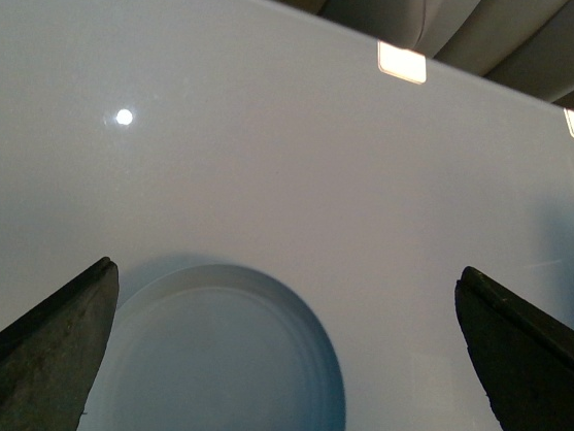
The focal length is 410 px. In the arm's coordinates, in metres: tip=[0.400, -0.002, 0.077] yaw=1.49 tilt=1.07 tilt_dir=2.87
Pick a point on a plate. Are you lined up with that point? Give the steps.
Plate: pixel (214, 347)
Spot straight below the gripper: (143, 367)
Error right in the image ≈ 0.052 m
Error up in the image ≈ 0.017 m
Image right, in the arm's axes = (cos(yaw), sin(yaw)) = (cos(1.49), sin(1.49)) = (0.081, 0.997)
Image up, in the arm's axes = (-sin(yaw), cos(yaw)) = (-0.997, 0.081)
Move = error right × image right + error up × image up = 0.052 × (0.081, 0.997) + 0.017 × (-0.997, 0.081) = (-0.013, 0.053) m
Target = tip + move = (0.400, -0.002) + (-0.013, 0.053) = (0.387, 0.051) m
Distance to move = √((-0.013)² + 0.053²) = 0.055 m
Lined up (within 0.02 m)? 0.055 ≥ 0.02, so no
